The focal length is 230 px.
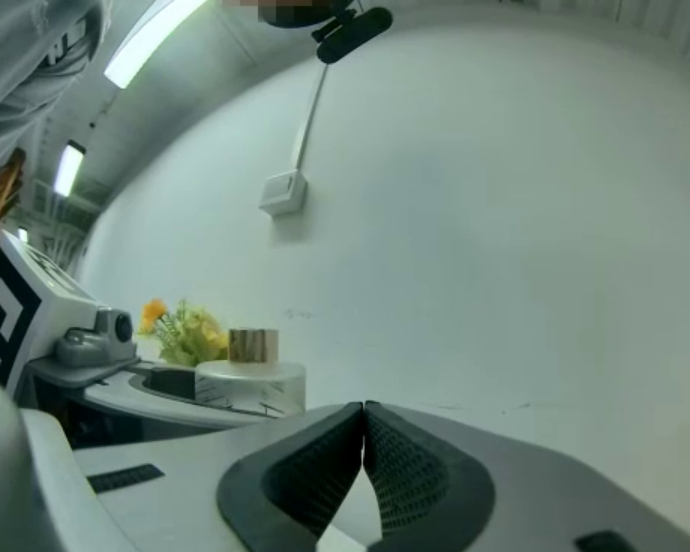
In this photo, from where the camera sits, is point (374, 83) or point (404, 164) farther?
point (374, 83)

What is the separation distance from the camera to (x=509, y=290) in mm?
276

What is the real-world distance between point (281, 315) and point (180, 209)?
0.73 m

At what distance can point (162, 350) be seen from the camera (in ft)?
1.04

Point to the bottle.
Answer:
(251, 375)

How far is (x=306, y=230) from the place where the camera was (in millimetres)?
458

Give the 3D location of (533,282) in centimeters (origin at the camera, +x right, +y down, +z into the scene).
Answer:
(27.0, 0.8, 26.4)

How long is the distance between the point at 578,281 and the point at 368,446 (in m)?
0.37

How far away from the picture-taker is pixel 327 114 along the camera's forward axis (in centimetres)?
57.0

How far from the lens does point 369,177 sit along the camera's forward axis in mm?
436

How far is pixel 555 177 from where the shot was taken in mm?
287

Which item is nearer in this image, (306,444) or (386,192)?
(306,444)

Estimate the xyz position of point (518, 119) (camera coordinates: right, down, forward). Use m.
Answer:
(0.357, -0.338, 0.346)

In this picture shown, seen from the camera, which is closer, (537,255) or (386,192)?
(537,255)

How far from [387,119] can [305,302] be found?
1.504ft

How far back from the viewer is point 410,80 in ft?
1.64

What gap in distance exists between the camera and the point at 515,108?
0.35 m

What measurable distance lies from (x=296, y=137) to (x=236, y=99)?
2.511 ft
